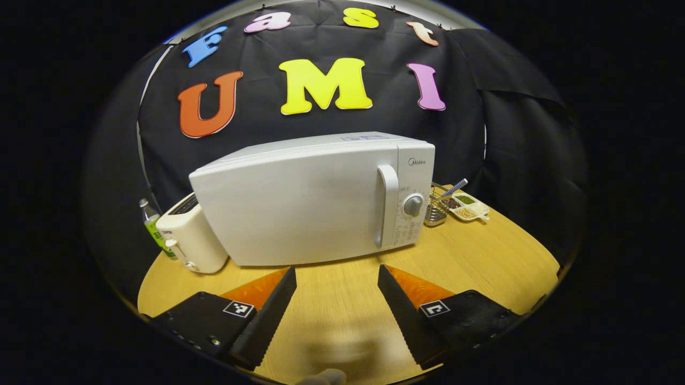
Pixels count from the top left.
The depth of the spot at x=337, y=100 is 0.55 m.
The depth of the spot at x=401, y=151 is 0.23 m.
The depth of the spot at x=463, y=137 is 0.66 m.
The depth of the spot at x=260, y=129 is 0.53 m.
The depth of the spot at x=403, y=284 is 0.10 m.
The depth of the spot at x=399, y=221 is 0.29 m.
